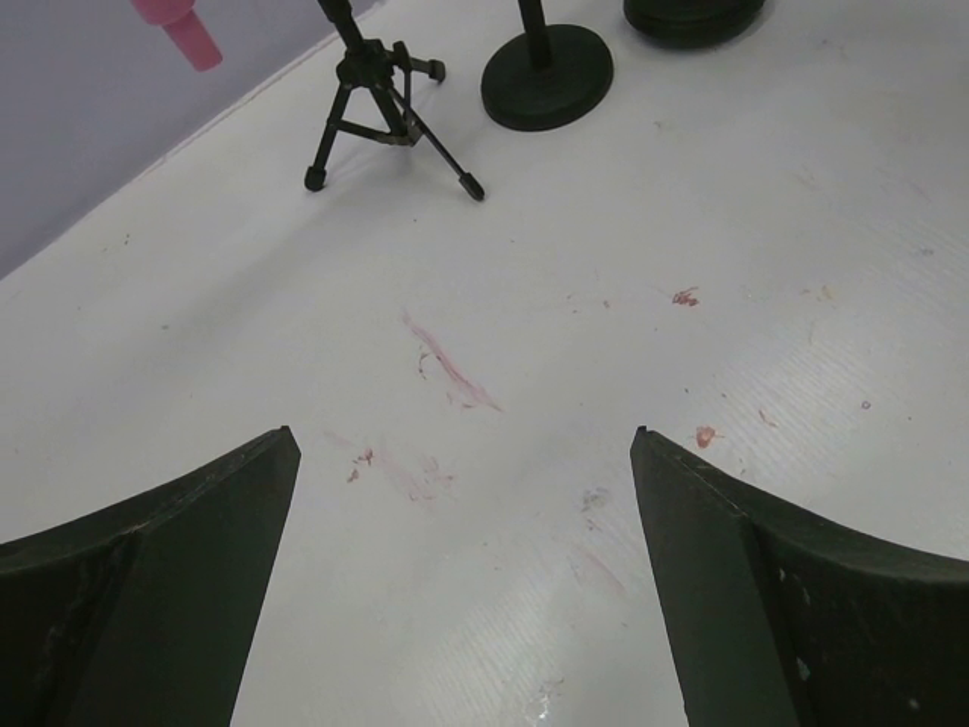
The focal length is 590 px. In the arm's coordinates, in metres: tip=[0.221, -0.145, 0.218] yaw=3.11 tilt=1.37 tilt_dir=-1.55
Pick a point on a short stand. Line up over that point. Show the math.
Short stand: at (550, 74)
Going straight down, the gripper lands at: (577, 574)
Error right in the picture ≈ 0.011 m (measured in the arm's xy plane; from this camera angle, the point appears left of the landing spot)
Error up in the picture ≈ 0.379 m
Picture right, in the arm's axes = (cos(yaw), sin(yaw)) = (cos(3.11), sin(3.11)) = (-1.000, 0.032)
Picture up, in the arm's axes = (-sin(yaw), cos(yaw)) = (-0.032, -1.000)
Move = error right × picture right + error up × picture up = 0.011 × (-1.000, 0.032) + 0.379 × (-0.032, -1.000) = (-0.023, -0.379) m
Goal = tip + move = (0.221, -0.145) + (-0.023, -0.379) = (0.198, -0.524) m
Length of the move = √((-0.023)² + (-0.379)²) = 0.380 m
Lined up before the move (within 0.02 m)? 0.380 ≥ 0.02, so no
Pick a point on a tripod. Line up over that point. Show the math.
Tripod: at (368, 67)
Going straight down, the gripper lands at: (577, 574)
Error right in the picture ≈ -0.109 m
Error up in the picture ≈ 0.334 m
Picture right, in the arm's axes = (cos(yaw), sin(yaw)) = (cos(3.11), sin(3.11)) = (-1.000, 0.032)
Picture up, in the arm's axes = (-sin(yaw), cos(yaw)) = (-0.032, -1.000)
Move = error right × picture right + error up × picture up = -0.109 × (-1.000, 0.032) + 0.334 × (-0.032, -1.000) = (0.098, -0.337) m
Goal = tip + move = (0.221, -0.145) + (0.098, -0.337) = (0.319, -0.482) m
Length of the move = √(0.098² + (-0.337)²) = 0.351 m
Lined up before the move (within 0.02 m)? 0.351 ≥ 0.02, so no
